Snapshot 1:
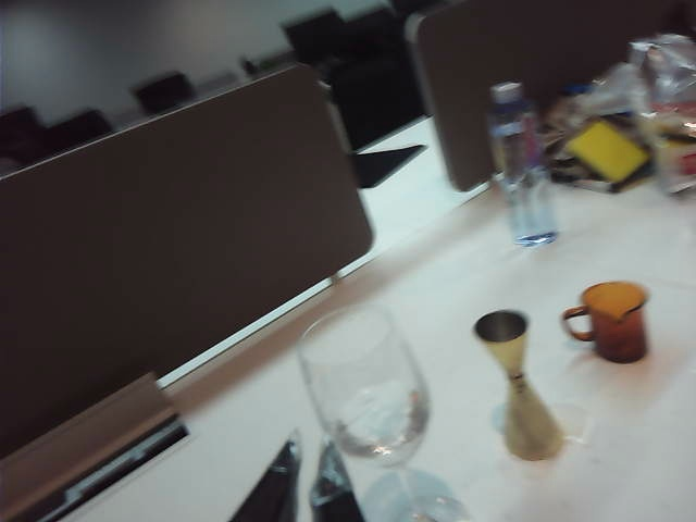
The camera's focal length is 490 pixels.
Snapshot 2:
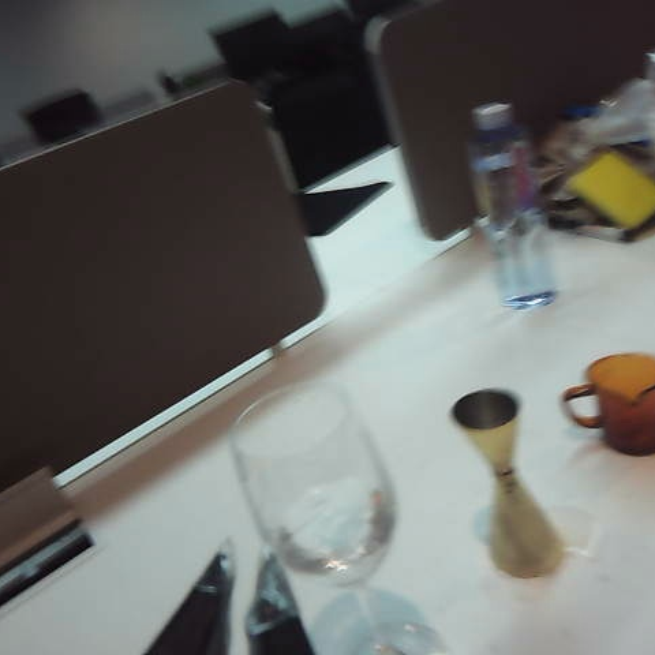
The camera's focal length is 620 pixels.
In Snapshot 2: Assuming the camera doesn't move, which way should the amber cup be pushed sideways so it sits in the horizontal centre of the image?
left
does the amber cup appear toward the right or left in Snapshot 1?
right
